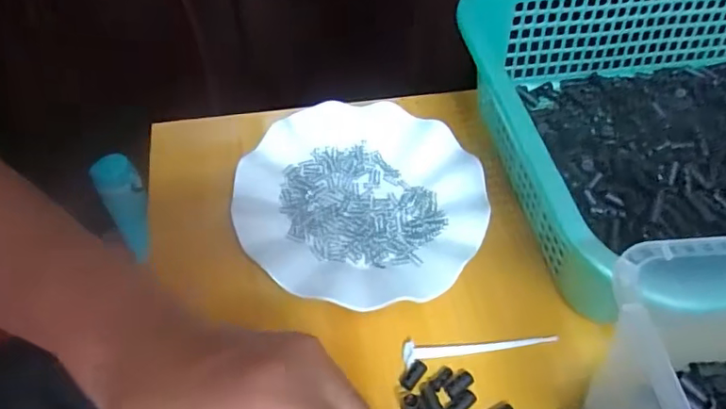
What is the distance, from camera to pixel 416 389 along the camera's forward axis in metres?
0.34

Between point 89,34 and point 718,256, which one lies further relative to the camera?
point 89,34

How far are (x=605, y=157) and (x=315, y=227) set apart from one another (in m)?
0.23

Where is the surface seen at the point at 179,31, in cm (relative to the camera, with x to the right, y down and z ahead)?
(-28.4, -26.8, 85.9)

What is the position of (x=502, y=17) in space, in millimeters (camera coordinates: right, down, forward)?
(115, -154, 458)

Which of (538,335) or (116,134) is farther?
(116,134)

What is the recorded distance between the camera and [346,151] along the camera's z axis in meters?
0.45

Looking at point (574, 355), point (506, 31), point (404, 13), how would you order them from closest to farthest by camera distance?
point (574, 355), point (506, 31), point (404, 13)

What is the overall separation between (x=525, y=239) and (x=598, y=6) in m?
0.22

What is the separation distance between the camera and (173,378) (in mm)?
210

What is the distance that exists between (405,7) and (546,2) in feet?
1.24

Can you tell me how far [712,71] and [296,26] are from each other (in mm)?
557

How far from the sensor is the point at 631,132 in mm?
451

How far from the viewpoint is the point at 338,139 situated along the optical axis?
0.46 metres

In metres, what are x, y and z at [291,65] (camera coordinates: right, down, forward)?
(-0.118, -0.230, 0.917)

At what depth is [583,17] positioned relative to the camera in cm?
48.0

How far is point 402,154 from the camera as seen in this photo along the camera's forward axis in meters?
0.45

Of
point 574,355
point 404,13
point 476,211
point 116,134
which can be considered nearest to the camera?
point 574,355

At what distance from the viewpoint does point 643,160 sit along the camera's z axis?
1.387 ft

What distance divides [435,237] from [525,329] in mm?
88

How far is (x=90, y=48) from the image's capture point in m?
0.87

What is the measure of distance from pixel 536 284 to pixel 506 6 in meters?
0.23

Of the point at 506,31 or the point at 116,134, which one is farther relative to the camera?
the point at 116,134
